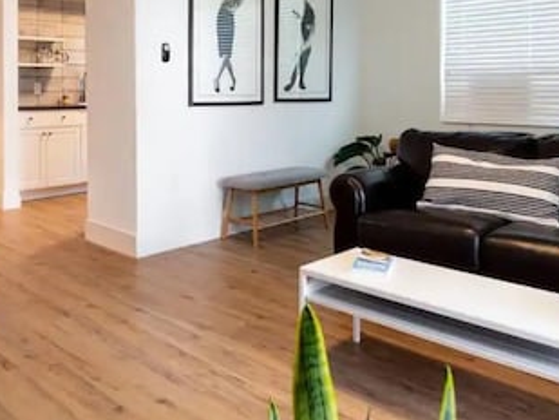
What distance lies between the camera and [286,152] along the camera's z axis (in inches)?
205

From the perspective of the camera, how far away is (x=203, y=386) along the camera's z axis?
2465 millimetres

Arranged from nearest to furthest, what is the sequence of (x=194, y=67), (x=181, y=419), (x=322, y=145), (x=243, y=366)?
(x=181, y=419) → (x=243, y=366) → (x=194, y=67) → (x=322, y=145)

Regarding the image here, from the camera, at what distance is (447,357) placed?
2.82 metres

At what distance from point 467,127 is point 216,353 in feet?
10.6

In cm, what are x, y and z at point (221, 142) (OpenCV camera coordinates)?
(-43, -50, 462)

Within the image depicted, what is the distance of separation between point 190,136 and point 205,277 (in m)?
1.11

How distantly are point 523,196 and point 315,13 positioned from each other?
263cm

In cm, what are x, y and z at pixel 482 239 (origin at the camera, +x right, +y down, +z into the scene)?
(92, 13, 305)

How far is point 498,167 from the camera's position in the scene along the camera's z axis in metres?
3.48

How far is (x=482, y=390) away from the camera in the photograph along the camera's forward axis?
255 cm

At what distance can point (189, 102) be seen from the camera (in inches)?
170

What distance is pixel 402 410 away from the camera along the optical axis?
237cm

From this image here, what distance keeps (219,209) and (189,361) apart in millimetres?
2123

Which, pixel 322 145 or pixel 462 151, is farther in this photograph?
pixel 322 145

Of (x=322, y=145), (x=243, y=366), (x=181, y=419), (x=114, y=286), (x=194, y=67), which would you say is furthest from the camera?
(x=322, y=145)

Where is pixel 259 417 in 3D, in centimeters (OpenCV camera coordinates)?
(-8, 71, 227)

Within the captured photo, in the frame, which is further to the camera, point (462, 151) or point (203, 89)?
point (203, 89)

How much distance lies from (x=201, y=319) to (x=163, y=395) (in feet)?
2.52

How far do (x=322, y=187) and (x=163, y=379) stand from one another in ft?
10.2

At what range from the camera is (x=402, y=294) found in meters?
2.35

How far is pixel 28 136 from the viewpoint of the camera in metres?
5.83
